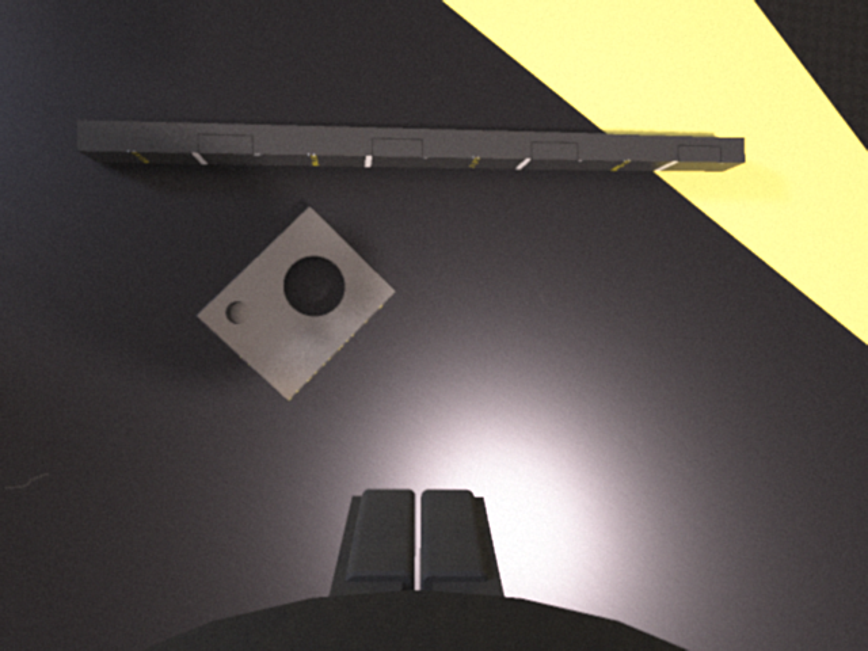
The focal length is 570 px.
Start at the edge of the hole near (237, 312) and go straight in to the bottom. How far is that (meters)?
0.009
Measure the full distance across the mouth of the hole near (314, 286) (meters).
0.024
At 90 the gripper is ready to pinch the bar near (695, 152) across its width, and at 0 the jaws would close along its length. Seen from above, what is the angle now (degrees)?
2
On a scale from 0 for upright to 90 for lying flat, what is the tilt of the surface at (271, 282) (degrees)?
90
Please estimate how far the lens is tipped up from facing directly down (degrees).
9
